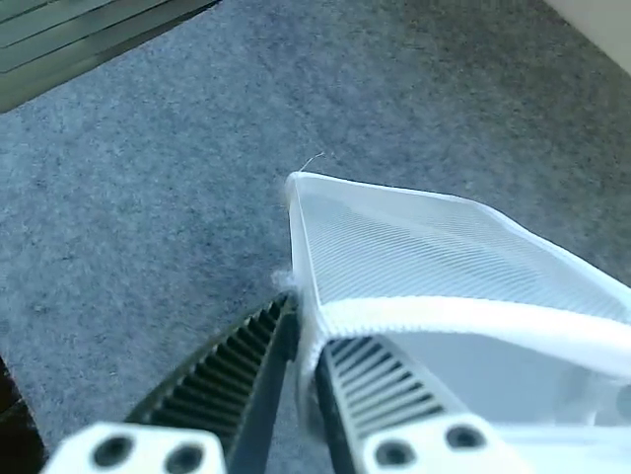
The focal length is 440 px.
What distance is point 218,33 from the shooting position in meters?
0.440

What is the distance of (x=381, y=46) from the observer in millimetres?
443

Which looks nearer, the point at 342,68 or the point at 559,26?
the point at 342,68

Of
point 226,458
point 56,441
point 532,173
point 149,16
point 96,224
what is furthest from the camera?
point 149,16

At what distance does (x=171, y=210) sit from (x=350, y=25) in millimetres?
261

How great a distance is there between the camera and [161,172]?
0.380m

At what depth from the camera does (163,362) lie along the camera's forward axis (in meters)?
0.324

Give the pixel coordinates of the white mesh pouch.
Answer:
(444,261)

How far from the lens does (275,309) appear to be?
12.5 cm

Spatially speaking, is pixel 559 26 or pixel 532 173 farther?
pixel 559 26

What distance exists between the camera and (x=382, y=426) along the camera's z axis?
0.268 ft

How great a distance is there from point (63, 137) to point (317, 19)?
26.7 cm

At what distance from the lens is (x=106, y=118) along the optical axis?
1.304 ft

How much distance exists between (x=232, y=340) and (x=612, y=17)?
52.1cm

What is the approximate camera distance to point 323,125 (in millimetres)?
404

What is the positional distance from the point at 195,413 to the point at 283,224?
28.5 cm

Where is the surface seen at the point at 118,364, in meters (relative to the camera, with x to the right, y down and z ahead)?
(-0.142, 0.092, 0.322)

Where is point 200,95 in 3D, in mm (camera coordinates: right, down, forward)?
(-106, -131, 411)
